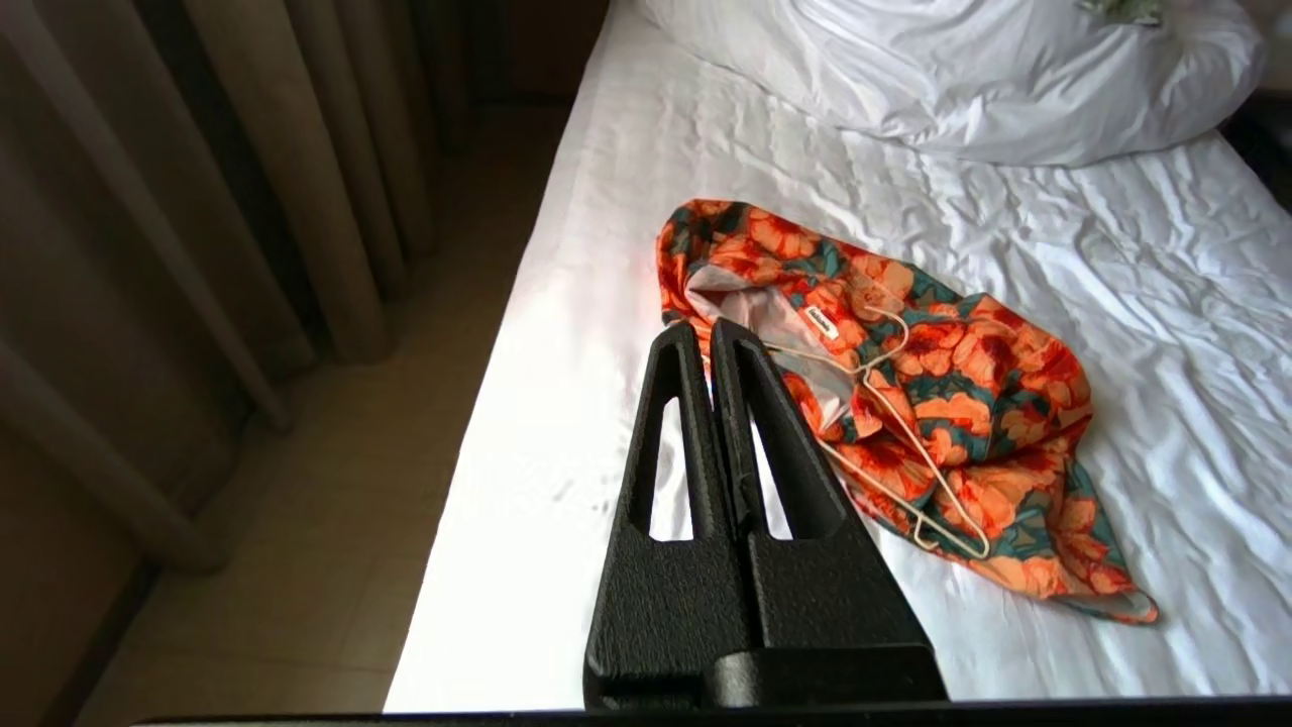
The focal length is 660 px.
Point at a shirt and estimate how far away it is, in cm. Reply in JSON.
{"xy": [969, 404], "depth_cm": 67.3}
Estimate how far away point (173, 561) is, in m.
1.161
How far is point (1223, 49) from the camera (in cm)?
110.3
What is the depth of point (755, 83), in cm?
119.7
